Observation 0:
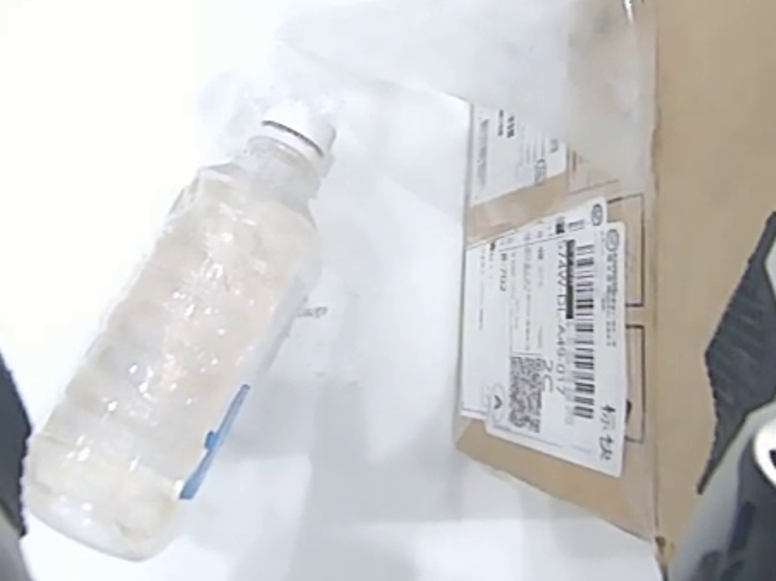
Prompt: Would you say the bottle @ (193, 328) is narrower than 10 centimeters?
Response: Yes

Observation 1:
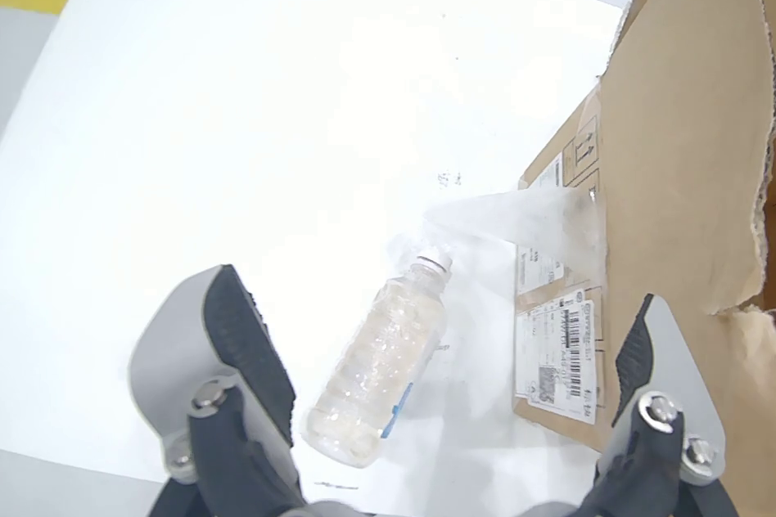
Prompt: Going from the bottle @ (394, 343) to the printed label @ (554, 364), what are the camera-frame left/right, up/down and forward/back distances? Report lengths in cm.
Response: right: 12.0, down: 0.9, back: 3.8

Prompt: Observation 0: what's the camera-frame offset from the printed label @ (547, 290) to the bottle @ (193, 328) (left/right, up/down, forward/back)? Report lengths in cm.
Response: left: 12.7, down: 2.0, forward: 4.1

